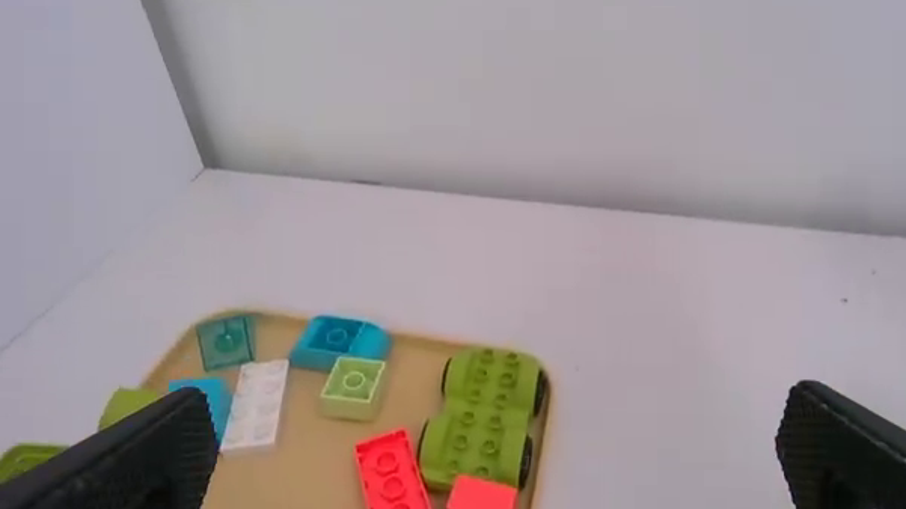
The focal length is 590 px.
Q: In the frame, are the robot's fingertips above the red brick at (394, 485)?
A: Yes.
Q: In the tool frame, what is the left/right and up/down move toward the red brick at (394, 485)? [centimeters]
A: Move 5.6 cm left and 20.6 cm down.
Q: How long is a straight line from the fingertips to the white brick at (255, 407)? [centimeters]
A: Looks like 32.5 cm.
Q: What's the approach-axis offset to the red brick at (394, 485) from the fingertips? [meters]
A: 0.149 m ahead.
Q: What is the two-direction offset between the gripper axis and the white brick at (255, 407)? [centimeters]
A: Shift 15.1 cm left and 20.4 cm down.
